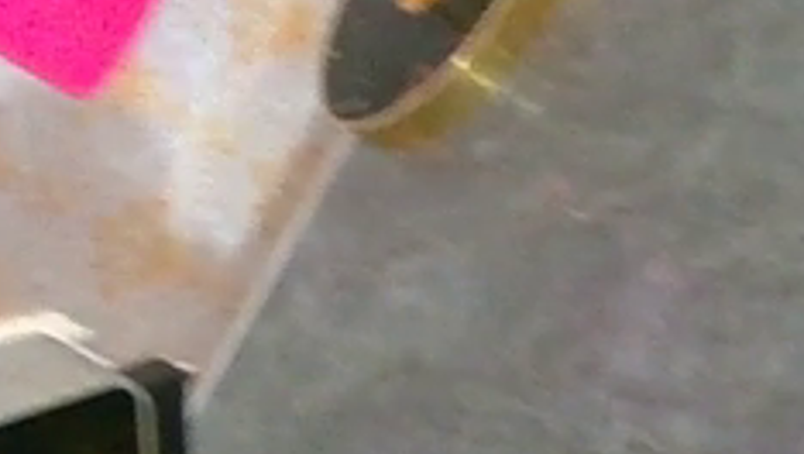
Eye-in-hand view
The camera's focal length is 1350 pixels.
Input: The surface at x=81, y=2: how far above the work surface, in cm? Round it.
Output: 16 cm
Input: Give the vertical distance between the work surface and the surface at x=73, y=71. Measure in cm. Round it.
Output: 15 cm
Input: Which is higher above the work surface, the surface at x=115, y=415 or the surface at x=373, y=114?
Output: the surface at x=115, y=415
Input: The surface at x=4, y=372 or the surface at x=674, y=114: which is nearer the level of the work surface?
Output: the surface at x=674, y=114
